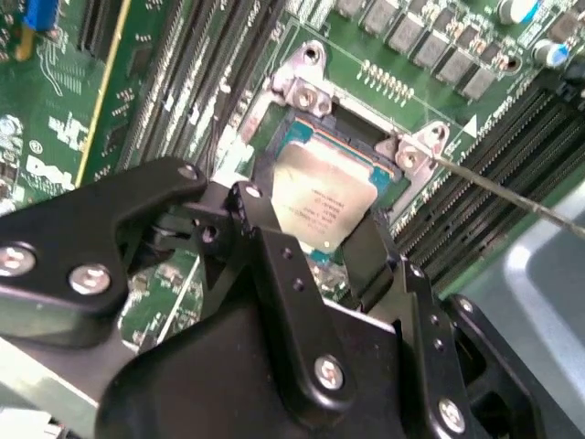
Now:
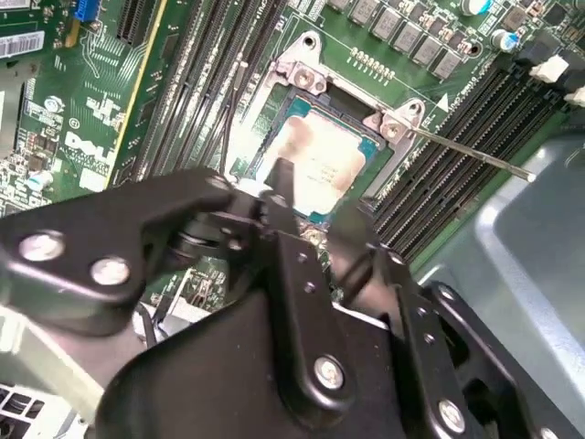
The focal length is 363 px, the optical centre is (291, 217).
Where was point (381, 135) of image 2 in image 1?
[396, 164]
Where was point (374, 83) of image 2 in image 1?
[389, 104]
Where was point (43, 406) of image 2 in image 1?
out of view
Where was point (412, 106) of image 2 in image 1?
[434, 130]
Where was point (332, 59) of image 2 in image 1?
[338, 75]
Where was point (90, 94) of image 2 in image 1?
[52, 114]
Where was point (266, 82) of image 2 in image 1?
[259, 102]
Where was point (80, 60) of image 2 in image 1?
[39, 75]
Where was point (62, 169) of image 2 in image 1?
[25, 198]
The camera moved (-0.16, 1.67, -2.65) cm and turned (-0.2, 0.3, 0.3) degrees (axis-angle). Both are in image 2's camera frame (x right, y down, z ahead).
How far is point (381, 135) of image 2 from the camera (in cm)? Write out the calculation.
Match in image 1: (396, 164)
Lens distortion: small
Corrected for the turn = (396, 164) rotated by (0.2, -0.3, -0.3) degrees = (394, 162)
Parallax in y = 162 - 135 = 27 px
Pixels from centre = 162 - 217 = -55 px
Depth = (focal length * move down - pixels from centre * move ahead) / parallax = (363 * 1.67 - (-55) * (-2.65)) / 27 = (606.21 - 145.75) / 27 = 460.46 / 27 = 17.1 cm
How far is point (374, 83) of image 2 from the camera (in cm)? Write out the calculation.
Match in image 1: (389, 104)
Lens distortion: small
Corrected for the turn = (389, 104) rotated by (0.2, -0.3, -0.3) degrees = (386, 102)
Parallax in y = 102 - 83 = 19 px
Pixels from centre = 102 - 217 = -115 px
Depth = (focal length * move down - pixels from centre * move ahead) / parallax = (363 * 1.67 - (-115) * (-2.65)) / 19 = (606.21 - 304.75) / 19 = 301.46 / 19 = 15.9 cm
